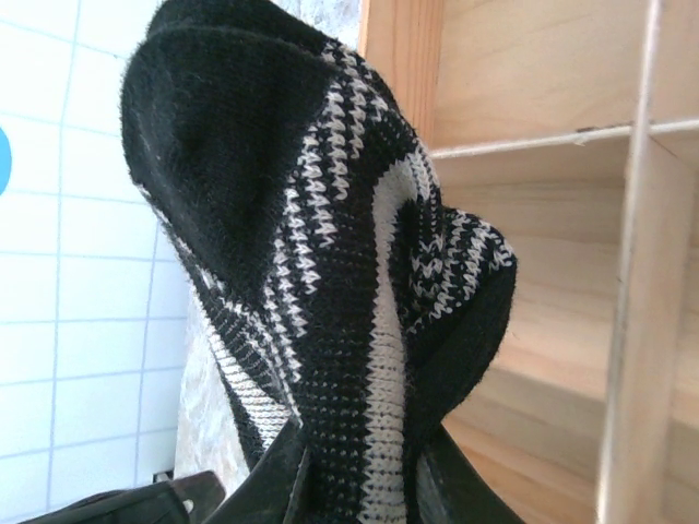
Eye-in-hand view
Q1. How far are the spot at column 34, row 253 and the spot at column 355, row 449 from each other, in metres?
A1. I'd say 0.481 metres.

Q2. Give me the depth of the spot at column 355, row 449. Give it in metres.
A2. Depth: 0.067 metres.

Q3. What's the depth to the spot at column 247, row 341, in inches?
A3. Roughly 3.4 inches.

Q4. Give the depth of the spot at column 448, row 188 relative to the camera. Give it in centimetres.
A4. It's about 19.5 centimetres away.

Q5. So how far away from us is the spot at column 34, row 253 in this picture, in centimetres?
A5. Somewhere near 42.4 centimetres.

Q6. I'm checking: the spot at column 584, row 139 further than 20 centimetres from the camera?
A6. no

